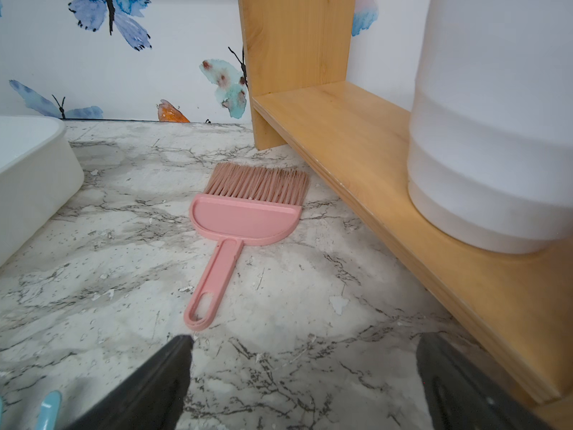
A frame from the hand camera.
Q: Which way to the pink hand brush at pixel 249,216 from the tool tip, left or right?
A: Left
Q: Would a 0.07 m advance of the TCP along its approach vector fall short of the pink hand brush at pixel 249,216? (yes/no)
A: Yes
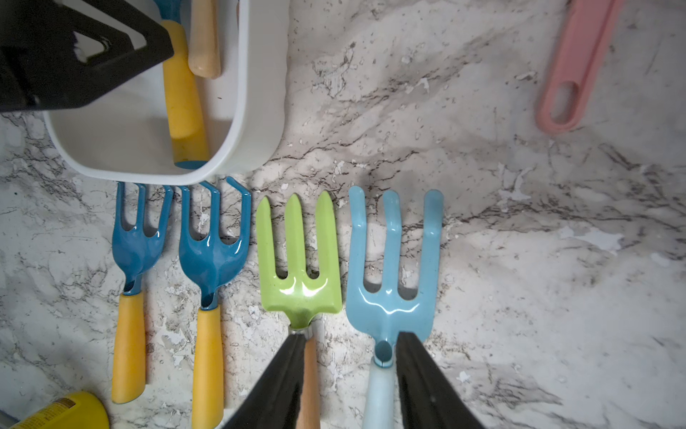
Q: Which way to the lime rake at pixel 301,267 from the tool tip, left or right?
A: Left
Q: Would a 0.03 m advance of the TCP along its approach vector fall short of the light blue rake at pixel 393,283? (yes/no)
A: Yes
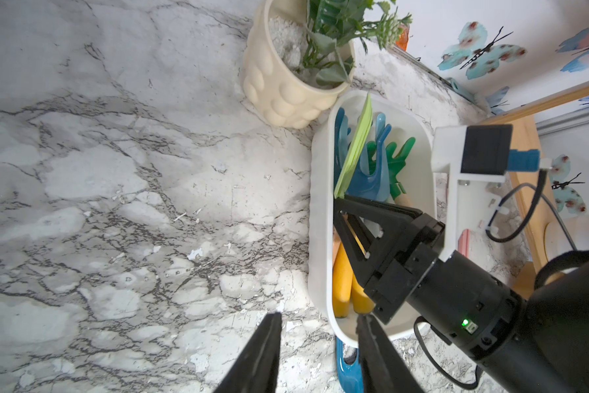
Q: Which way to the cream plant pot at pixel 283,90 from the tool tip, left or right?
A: Left
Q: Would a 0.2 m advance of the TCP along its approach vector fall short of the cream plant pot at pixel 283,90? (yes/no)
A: No
